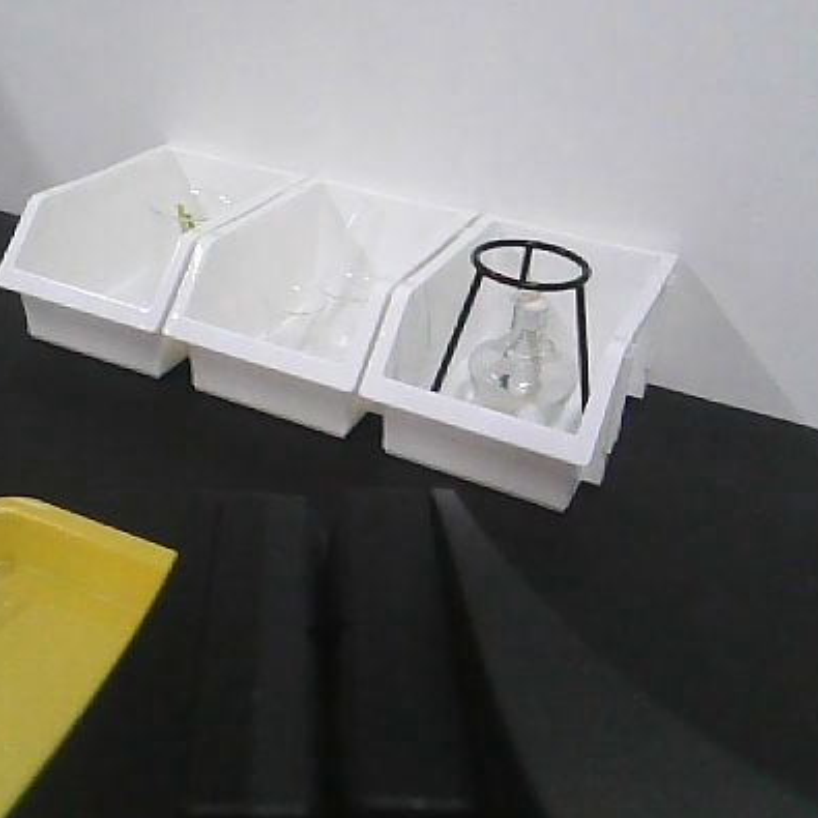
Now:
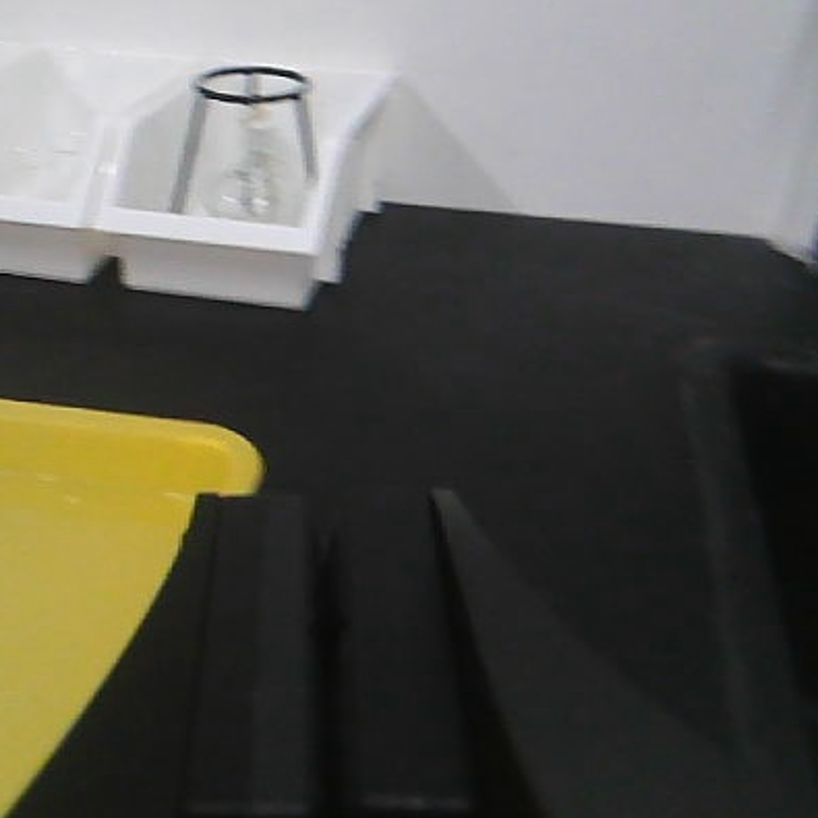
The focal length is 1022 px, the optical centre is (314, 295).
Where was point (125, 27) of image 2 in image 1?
[406, 175]
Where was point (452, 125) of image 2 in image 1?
[733, 316]
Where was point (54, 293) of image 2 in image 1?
[315, 444]
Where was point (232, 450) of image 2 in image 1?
hidden
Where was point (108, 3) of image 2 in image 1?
[394, 150]
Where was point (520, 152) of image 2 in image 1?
[807, 356]
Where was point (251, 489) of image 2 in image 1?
hidden
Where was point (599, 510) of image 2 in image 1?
out of view
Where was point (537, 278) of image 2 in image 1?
out of view
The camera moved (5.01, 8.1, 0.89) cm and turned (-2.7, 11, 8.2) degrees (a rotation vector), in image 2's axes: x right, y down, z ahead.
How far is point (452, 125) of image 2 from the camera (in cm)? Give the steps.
In image 1: (733, 316)
Lens distortion: small
With the camera's turn undone = (733, 316) rotated by (2.7, -11, -8.2) degrees = (515, 225)
Disparity in y = 225 - 125 = 100 px
Pixels from centre = 225 - 295 = -70 px
Depth = (focal length * move down - pixels from centre * move ahead) / disparity = (1022 * 8.1 - (-70) * 0.89) / 100 = (8278.2 - (-62.3)) / 100 = 8340.5 / 100 = 83.4 cm
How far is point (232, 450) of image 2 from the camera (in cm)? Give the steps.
In image 1: hidden, so can't triangulate
Depth by eye ≈ 46.9 cm
